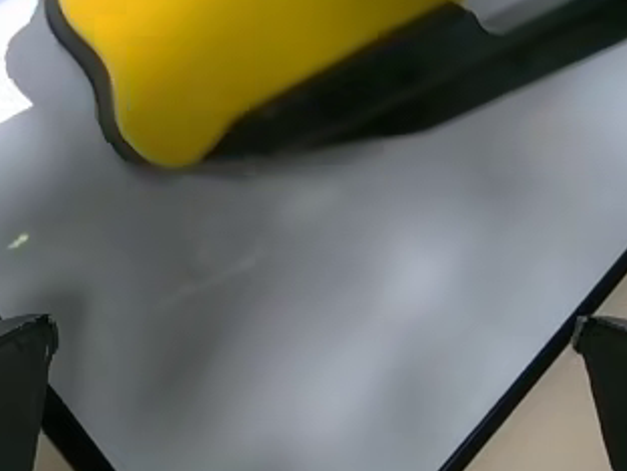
(1) Guess how far the surface at (390,242) is from the lens.
1: 83.7 centimetres
2: 26.8 centimetres
3: 15.2 centimetres
4: 47.4 centimetres
Solution: 3
(2) Which is the more faraway one, the surface at (258,71) or the surface at (328,228)?
1: the surface at (258,71)
2: the surface at (328,228)
Solution: 2
(3) what is distance of the surface at (183,1) to the camera
1: 6.5 centimetres
2: 11.6 centimetres
Solution: 2
(4) Now determine: the surface at (350,234) or the surface at (97,127), which is farther from the camera?
1: the surface at (350,234)
2: the surface at (97,127)
Solution: 1
(5) Range to the surface at (298,381)?
1: 24.7 centimetres
2: 13.9 centimetres
Solution: 2
